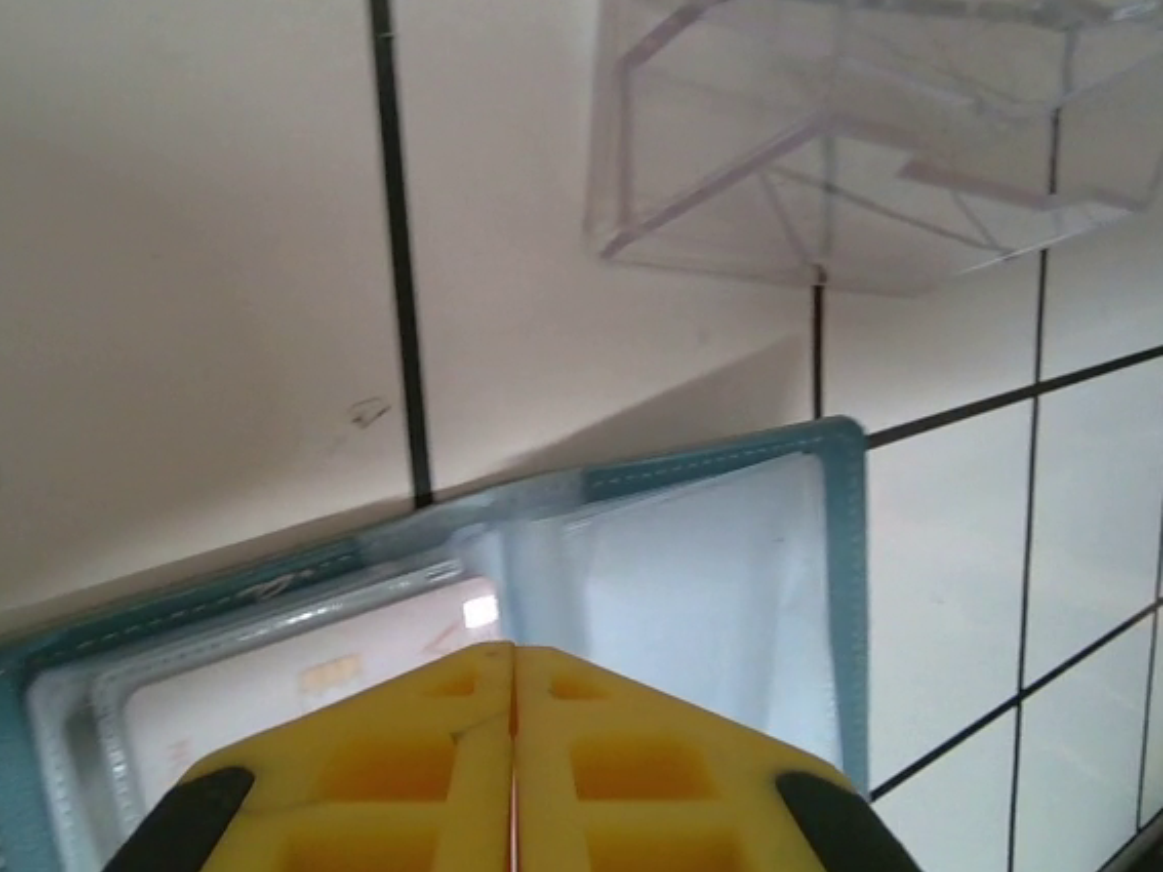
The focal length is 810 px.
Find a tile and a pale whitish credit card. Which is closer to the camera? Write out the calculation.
Tile: at (946, 518), depth ~ 22.0 cm
Pale whitish credit card: at (181, 717), depth ~ 11.3 cm
Comparison: 11.3 < 22.0
Closer to the camera: pale whitish credit card
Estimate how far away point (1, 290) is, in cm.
9.9
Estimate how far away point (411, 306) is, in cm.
12.9
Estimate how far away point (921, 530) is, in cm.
21.5
